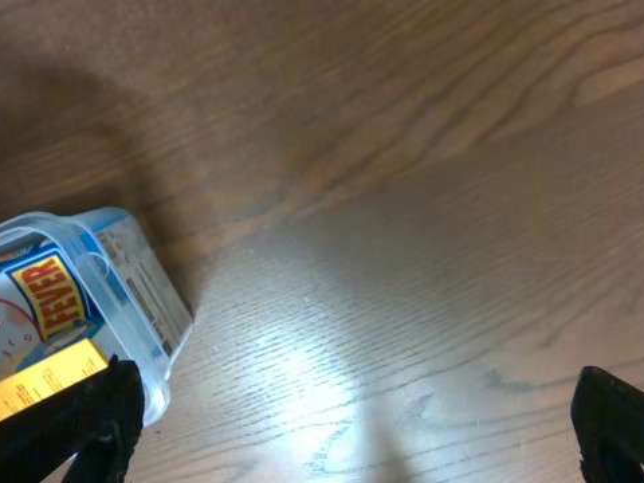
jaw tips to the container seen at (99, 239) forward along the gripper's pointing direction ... 158 mm
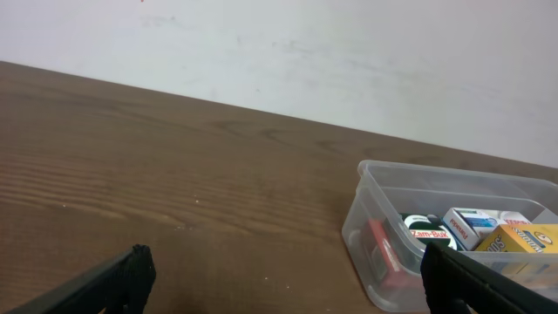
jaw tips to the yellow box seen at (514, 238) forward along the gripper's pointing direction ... 145 mm
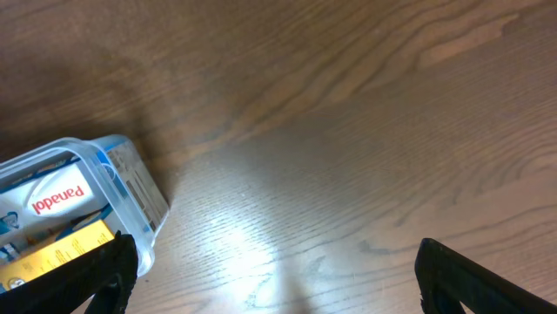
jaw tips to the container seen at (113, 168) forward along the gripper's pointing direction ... 152 mm
